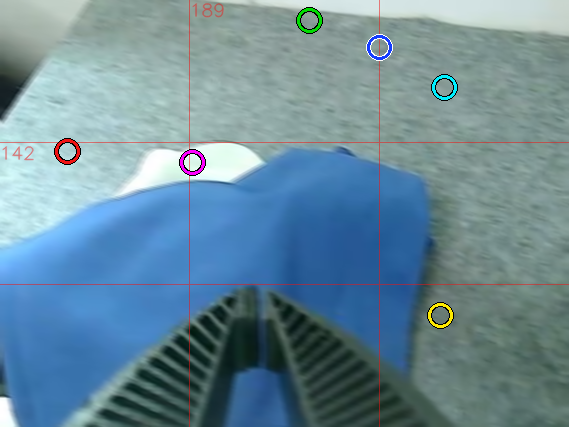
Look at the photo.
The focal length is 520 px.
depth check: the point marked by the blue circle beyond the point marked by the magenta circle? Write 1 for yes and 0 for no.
1
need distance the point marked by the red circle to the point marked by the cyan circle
roughly 0.349 m
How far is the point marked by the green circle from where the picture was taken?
roughly 0.532 m
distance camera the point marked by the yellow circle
roughly 0.360 m
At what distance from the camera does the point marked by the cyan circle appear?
roughly 0.462 m
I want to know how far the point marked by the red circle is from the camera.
roughly 0.487 m
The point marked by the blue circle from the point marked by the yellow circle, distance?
roughly 0.268 m
